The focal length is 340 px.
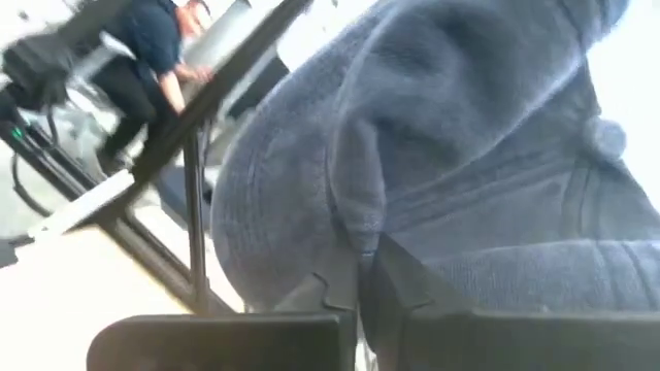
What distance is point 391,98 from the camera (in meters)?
0.10

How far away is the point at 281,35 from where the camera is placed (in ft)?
1.72

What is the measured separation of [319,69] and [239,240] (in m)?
0.06

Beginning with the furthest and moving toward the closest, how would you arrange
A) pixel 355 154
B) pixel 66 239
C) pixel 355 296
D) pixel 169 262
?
1. pixel 169 262
2. pixel 66 239
3. pixel 355 154
4. pixel 355 296

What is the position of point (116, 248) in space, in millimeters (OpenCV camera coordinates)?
(-353, 103, 553)

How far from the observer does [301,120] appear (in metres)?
0.11

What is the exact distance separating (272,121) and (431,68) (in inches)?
2.05

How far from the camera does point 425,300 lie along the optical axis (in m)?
0.06

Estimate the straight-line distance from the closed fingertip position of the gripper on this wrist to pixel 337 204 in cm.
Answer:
1.9

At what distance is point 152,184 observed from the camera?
22.41 inches

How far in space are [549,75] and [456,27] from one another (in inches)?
1.38

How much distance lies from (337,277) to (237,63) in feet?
1.70

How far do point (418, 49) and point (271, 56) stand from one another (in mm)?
486

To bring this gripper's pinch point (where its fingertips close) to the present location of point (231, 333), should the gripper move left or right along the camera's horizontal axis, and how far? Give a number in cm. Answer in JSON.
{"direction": "left", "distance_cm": 2.0}

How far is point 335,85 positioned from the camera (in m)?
0.10

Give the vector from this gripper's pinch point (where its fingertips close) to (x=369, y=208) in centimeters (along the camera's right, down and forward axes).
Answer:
(0.2, -1.2, -1.5)

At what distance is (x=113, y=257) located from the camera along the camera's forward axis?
53.6cm

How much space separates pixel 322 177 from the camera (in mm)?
103

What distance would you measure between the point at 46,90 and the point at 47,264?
0.31 metres

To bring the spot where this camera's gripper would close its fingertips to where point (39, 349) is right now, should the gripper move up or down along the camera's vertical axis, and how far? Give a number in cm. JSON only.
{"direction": "down", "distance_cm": 15.7}

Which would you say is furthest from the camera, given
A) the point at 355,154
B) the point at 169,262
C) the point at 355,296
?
the point at 169,262

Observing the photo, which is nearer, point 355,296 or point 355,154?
point 355,296

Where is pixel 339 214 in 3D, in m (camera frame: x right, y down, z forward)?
(0.004, 0.008, 0.098)

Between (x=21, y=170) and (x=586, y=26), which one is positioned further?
(x=21, y=170)

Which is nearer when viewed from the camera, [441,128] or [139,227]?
[441,128]

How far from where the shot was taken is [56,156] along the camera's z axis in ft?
1.94

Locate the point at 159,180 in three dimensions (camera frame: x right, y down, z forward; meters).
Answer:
(-0.288, -0.011, 0.570)
